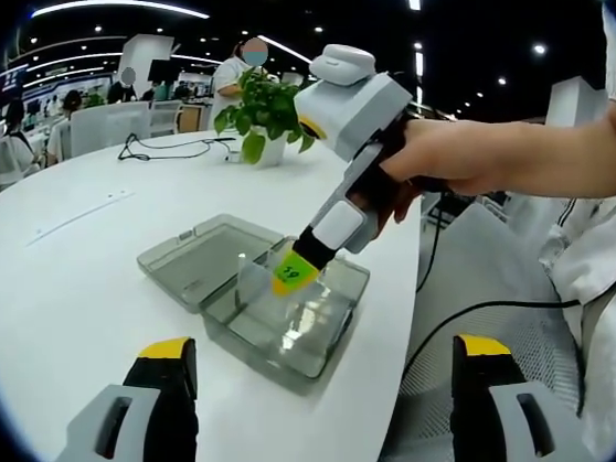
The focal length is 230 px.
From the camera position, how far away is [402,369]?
0.201m

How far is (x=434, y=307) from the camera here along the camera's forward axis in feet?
0.888

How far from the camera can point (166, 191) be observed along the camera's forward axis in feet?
1.428

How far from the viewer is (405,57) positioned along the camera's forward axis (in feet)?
10.948

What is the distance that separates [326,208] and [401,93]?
97 mm

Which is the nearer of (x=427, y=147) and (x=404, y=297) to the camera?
(x=427, y=147)

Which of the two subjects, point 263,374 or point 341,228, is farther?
point 263,374

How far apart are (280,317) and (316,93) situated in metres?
0.214

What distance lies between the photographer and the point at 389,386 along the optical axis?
18.2 cm

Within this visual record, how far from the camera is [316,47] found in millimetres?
3849

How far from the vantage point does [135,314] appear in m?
0.185

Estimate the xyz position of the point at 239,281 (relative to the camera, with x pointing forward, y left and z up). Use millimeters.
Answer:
(222, 70, -50)

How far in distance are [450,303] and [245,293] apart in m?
0.250

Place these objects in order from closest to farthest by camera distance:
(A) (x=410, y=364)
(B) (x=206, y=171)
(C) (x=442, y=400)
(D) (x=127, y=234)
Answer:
1. (C) (x=442, y=400)
2. (A) (x=410, y=364)
3. (D) (x=127, y=234)
4. (B) (x=206, y=171)

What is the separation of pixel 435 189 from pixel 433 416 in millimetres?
198

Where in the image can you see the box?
(253, 343)

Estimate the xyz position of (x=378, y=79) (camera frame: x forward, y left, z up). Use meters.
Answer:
(0.129, -0.046, 0.104)

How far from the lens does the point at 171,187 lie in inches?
17.97
